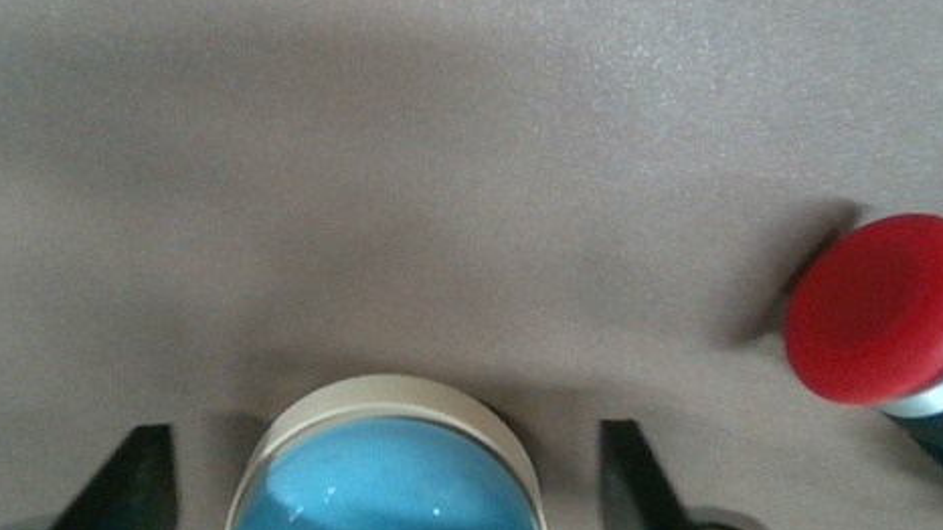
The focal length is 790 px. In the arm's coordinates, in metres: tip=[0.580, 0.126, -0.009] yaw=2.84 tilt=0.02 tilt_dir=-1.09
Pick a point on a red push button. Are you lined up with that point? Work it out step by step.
Red push button: at (921, 326)
Spot straight below the gripper: (386, 441)
Offset right in the image ≈ 0.090 m
Offset up in the image ≈ 0.034 m
Image right, in the arm's axes = (cos(yaw), sin(yaw)) = (cos(2.84), sin(2.84)) = (-0.955, 0.297)
Image up, in the arm's axes = (-sin(yaw), cos(yaw)) = (-0.297, -0.955)
Move = offset right × image right + offset up × image up = 0.090 × (-0.955, 0.297) + 0.034 × (-0.297, -0.955) = (-0.096, -0.006) m
New position = tip + move = (0.580, 0.126) + (-0.096, -0.006) = (0.484, 0.120) m
Length of the move = √((-0.096)² + (-0.006)²) = 0.096 m
Lined up (within 0.02 m)? 0.096 ≥ 0.02, so no
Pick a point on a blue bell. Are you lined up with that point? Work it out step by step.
Blue bell: at (387, 512)
Spot straight below the gripper: (386, 441)
Offset right in the image ≈ 0.003 m
Offset up in the image ≈ 0.005 m (as if seen from straight overhead; perspective puts the point's pixel below the landing spot)
Image right, in the arm's axes = (cos(yaw), sin(yaw)) = (cos(2.84), sin(2.84)) = (-0.955, 0.297)
Image up, in the arm's axes = (-sin(yaw), cos(yaw)) = (-0.297, -0.955)
Move = offset right × image right + offset up × image up = 0.003 × (-0.955, 0.297) + 0.005 × (-0.297, -0.955) = (-0.004, -0.004) m
New position = tip + move = (0.580, 0.126) + (-0.004, -0.004) = (0.576, 0.122) m
Length of the move = √((-0.004)² + (-0.004)²) = 0.006 m
Lined up (within 0.02 m)? 0.006 < 0.02, so yes
